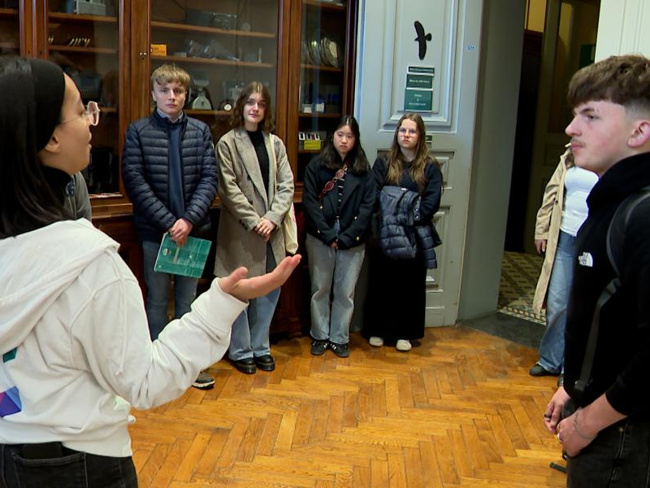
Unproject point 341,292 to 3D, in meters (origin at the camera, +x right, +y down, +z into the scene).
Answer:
(0.10, 0.29, 4.03)

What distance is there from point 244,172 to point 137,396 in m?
2.63

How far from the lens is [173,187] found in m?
3.34

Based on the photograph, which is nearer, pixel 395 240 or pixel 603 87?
pixel 603 87

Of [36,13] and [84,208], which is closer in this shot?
[84,208]

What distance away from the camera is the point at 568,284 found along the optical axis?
364 cm

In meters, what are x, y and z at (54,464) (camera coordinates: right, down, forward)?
(-0.45, 0.36, 1.10)

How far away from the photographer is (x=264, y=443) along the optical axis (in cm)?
284

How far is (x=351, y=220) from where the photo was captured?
3.94 m

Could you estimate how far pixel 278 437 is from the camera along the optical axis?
9.55ft

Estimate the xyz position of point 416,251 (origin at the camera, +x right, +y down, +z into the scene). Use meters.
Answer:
(0.54, 0.05, 4.01)

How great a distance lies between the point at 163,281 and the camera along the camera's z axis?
3403 millimetres

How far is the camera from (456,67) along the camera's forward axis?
4.30 metres

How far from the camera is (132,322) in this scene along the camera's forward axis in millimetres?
1060

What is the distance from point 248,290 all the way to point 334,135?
2914mm

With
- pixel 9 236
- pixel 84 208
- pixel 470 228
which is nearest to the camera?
pixel 9 236

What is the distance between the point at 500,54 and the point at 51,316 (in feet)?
13.4

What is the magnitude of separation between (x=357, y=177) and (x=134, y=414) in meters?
1.81

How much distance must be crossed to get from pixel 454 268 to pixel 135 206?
2.21 meters

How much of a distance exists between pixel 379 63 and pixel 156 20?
1362mm

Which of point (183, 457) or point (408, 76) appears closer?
point (183, 457)

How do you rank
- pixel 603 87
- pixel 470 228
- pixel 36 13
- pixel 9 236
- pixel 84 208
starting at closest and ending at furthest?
pixel 9 236, pixel 603 87, pixel 84 208, pixel 36 13, pixel 470 228

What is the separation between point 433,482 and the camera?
2610 millimetres
